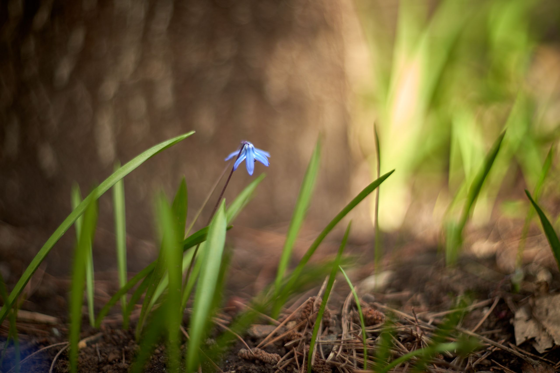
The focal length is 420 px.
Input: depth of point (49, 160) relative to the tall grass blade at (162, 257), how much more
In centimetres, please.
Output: 13.0
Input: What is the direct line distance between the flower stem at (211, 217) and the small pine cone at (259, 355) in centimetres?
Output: 8.1
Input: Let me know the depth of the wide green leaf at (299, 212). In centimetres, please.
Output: 27.4
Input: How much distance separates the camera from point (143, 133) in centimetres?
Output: 37.1
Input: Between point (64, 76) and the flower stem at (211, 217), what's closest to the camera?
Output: flower stem at (211, 217)
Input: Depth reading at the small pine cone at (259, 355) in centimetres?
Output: 22.7
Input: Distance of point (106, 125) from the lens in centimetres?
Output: 35.1
